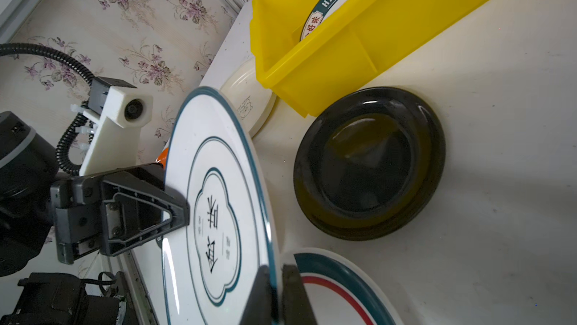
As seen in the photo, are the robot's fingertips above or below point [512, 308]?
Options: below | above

above

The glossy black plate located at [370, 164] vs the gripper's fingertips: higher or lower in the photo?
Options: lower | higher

higher

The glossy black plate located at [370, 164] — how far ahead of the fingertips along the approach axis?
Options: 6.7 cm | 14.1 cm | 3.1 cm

14.1 cm

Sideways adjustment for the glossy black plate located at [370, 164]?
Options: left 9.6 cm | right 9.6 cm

right 9.6 cm

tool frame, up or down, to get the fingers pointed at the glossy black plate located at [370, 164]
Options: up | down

down

